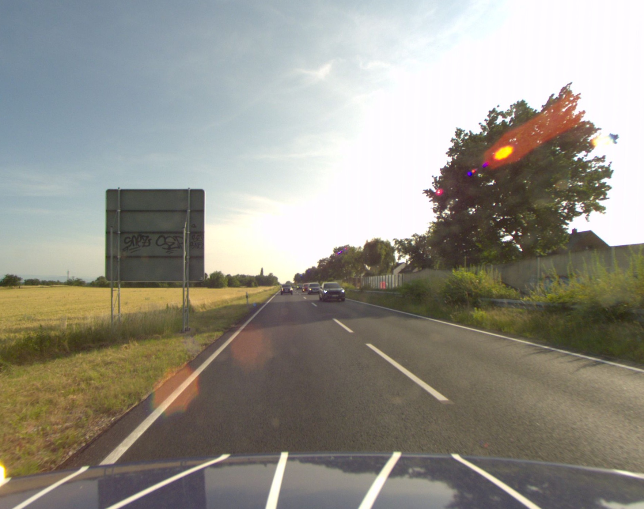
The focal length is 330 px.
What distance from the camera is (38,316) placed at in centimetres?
1683

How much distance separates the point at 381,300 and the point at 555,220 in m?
20.0

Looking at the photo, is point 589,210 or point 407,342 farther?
point 589,210

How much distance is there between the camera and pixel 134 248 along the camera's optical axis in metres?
11.1

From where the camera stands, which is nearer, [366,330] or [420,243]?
[366,330]

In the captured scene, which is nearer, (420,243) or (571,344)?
(571,344)

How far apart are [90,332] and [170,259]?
11.4ft

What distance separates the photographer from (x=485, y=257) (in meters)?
41.3

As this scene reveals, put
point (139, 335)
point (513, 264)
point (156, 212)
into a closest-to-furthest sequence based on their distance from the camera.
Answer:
point (139, 335), point (156, 212), point (513, 264)

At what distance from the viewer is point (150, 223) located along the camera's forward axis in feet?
37.0

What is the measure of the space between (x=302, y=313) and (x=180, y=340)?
8601mm

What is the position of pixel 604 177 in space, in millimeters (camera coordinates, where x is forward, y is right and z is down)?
(38386, 28363, -7557)

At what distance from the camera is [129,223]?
1116 cm

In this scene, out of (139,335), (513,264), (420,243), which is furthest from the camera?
(420,243)

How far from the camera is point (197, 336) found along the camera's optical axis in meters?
10.6

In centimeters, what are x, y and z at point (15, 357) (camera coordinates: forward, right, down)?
(738, -777, 257)

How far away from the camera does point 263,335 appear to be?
10.5 meters

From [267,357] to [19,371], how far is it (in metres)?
6.38

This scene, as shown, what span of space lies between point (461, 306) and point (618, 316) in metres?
6.54

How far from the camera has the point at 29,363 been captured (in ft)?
25.2

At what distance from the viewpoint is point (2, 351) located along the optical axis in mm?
7444

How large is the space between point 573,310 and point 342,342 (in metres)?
6.76

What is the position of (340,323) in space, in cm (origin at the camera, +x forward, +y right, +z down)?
(1312, 65, 276)
